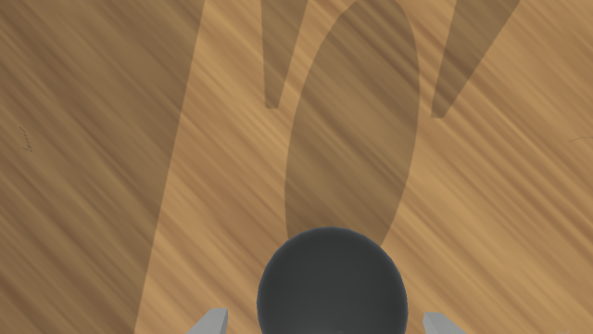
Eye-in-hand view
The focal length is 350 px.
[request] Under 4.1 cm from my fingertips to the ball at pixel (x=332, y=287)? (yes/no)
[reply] Yes.
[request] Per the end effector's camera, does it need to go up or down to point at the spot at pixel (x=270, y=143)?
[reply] Up.
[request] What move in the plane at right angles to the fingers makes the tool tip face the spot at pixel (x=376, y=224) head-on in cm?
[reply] 2.0 cm to the right, 0.6 cm up.
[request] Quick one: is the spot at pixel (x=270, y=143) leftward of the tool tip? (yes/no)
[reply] Yes.
